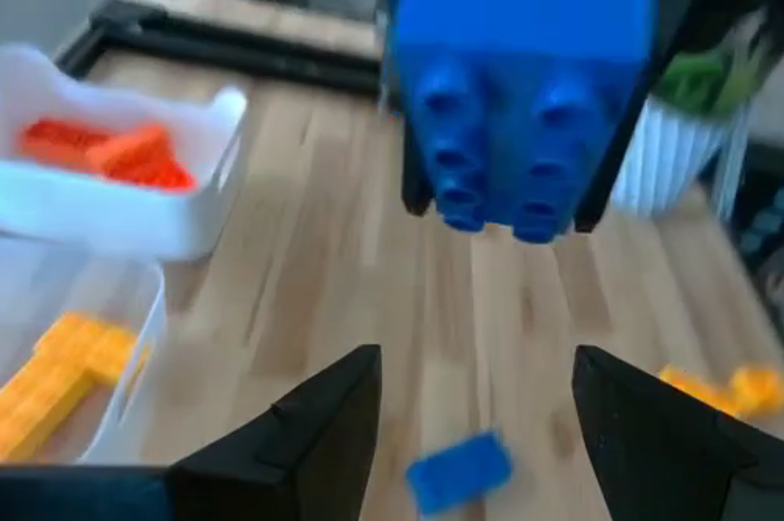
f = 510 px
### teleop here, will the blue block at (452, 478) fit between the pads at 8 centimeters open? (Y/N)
Y.

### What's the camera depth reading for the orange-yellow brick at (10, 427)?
Approx. 27.8 centimeters.

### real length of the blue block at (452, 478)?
Approx. 6.5 centimeters.

